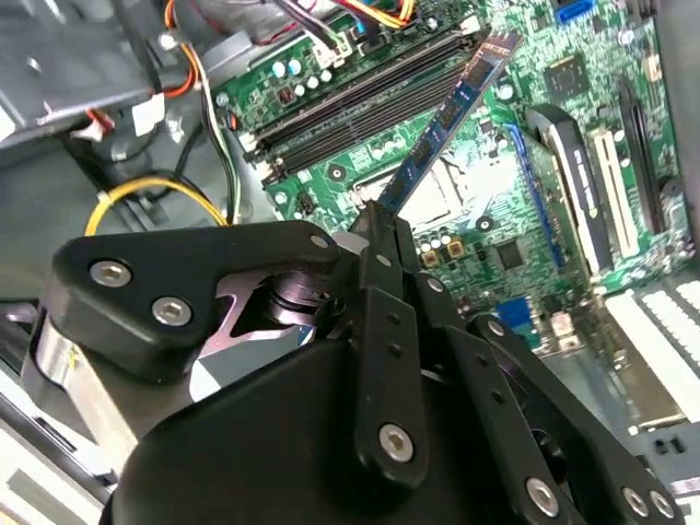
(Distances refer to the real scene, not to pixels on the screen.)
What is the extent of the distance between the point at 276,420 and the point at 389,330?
0.031m

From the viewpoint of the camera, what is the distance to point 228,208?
29.5 cm

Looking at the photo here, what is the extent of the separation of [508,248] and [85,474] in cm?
28.5

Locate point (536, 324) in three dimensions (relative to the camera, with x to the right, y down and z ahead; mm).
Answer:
(136, 47, 313)

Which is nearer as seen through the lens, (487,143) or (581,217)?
(581,217)

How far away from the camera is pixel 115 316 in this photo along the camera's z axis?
6.8 cm

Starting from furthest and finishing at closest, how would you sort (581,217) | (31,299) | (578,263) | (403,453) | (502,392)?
(578,263), (581,217), (31,299), (502,392), (403,453)

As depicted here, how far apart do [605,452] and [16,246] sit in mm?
292

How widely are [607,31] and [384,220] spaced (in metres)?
0.186

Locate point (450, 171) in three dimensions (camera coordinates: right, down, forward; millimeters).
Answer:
(65, -56, 279)

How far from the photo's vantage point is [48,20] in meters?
0.171

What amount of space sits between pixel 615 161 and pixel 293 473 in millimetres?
270

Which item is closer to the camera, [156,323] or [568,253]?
[156,323]

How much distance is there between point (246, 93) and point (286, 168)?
0.052 meters

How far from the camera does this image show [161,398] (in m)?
0.072

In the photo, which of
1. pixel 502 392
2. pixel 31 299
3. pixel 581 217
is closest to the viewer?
pixel 502 392

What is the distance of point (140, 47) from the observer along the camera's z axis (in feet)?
0.663

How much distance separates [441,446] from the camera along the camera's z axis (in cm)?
7.8

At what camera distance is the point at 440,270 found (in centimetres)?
31.7

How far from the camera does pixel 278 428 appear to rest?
0.067 meters

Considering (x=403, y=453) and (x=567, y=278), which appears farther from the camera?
(x=567, y=278)

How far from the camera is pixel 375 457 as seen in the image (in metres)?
0.061

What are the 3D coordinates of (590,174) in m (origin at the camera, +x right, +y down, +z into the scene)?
(0.115, -0.040, 0.205)
